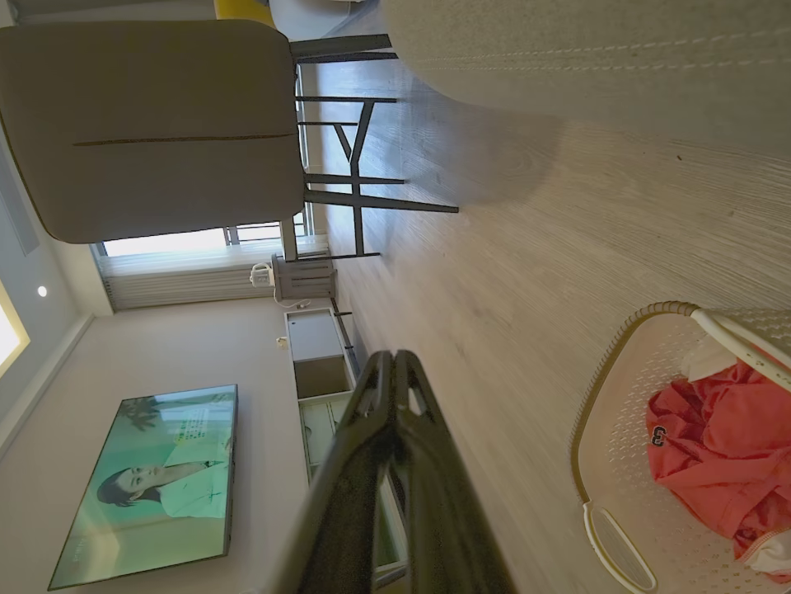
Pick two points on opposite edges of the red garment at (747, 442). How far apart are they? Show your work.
Physical size: about 14.7 cm
Edge pixels: (727, 369), (772, 531)
Size in pixels = sqrt((772 - 727)^2 + (531 - 369)^2) = 168 px
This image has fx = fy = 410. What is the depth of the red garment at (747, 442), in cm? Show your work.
Depth = focal length * physical size / size in pixels = 410 * 14.7 / 168 = 35.9 cm
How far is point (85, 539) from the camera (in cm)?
179.8
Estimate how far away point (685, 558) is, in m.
0.424
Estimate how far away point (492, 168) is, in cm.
90.9
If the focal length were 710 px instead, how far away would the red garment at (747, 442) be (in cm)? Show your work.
Depth = focal length * physical size / size in pixels = 710 * 14.7 / 168 = 62.1 cm
